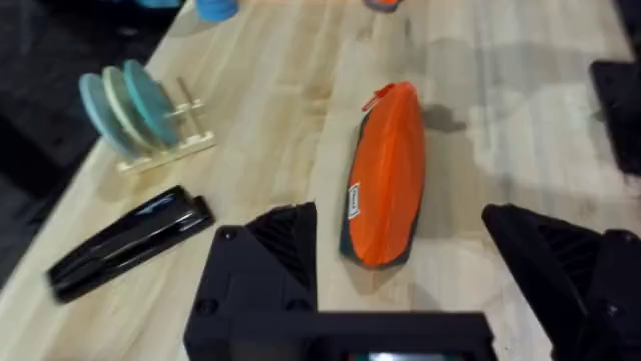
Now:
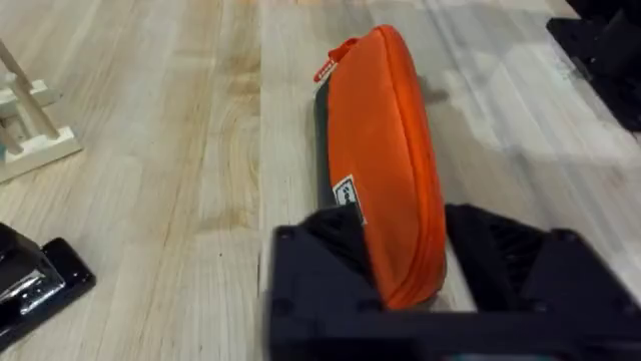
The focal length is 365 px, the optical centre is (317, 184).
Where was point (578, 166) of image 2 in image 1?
[556, 196]
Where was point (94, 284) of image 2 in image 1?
[214, 222]
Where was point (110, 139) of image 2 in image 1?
[231, 140]
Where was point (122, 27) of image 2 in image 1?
[247, 61]
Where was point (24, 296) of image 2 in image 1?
[183, 221]
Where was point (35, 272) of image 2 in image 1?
[191, 210]
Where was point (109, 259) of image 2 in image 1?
[224, 209]
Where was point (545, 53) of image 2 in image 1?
[575, 94]
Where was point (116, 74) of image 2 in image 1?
[239, 96]
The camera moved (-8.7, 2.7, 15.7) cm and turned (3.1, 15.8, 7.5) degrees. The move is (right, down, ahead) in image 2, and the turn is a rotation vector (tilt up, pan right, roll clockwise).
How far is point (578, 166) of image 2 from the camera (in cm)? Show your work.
Same point in image 1: (556, 196)
Lens distortion: small
Corrected for the turn = (556, 196) rotated by (-3.1, -15.8, -7.5) degrees = (433, 192)
Disparity in x = 433 - 578 = -145 px
Pixels from centre = 433 - 317 = 116 px
Depth = (focal length * move right - pixels from centre * move ahead) / disparity = (365 * (-8.7) - 116 * 15.7) / (-145) = (-3175.5 - 1821.2) / (-145) = -4996.7 / (-145) = 34.5 cm
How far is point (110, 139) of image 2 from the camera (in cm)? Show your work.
Same point in image 1: (231, 140)
Lens distortion: small
Corrected for the turn = (231, 140) rotated by (-3.1, -15.8, -7.5) degrees = (111, 176)
Disparity in y = 176 - 139 = 37 px
Pixels from centre = 176 - 184 = -8 px
Depth = (focal length * move down - pixels from centre * move ahead) / disparity = (365 * 2.7 - (-8) * 15.7) / 37 = (985.5 - (-125.6)) / 37 = 1111.1 / 37 = 30.0 cm
